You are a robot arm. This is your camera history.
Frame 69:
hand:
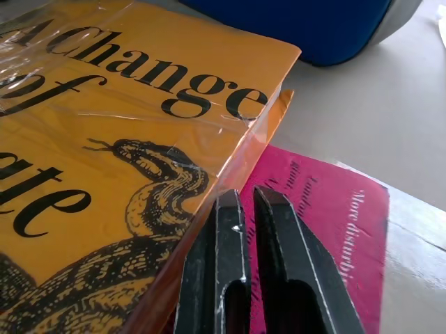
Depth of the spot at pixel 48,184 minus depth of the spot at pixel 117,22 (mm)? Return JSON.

{"answer_mm": -64}

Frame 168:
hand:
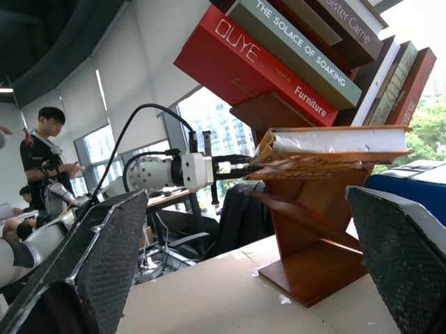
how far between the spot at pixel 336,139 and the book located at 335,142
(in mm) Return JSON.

{"answer_mm": 5}

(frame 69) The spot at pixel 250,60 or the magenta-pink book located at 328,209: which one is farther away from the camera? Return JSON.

{"answer": "spot at pixel 250,60"}

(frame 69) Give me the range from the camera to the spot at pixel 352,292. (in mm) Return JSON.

{"answer_mm": 97}

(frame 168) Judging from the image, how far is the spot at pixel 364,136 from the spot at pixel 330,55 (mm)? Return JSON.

{"answer_mm": 137}

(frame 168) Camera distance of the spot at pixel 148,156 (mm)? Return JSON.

{"answer_mm": 453}

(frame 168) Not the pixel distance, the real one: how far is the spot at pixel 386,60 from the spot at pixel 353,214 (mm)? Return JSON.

{"answer_mm": 418}

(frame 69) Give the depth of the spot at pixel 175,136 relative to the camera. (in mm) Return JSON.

{"answer_mm": 113}

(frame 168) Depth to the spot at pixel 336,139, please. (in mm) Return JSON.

{"answer_mm": 328}

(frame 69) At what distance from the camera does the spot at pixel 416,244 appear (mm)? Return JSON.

{"answer_mm": 115}

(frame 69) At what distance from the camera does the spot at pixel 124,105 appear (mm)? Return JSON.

{"answer_mm": 125}

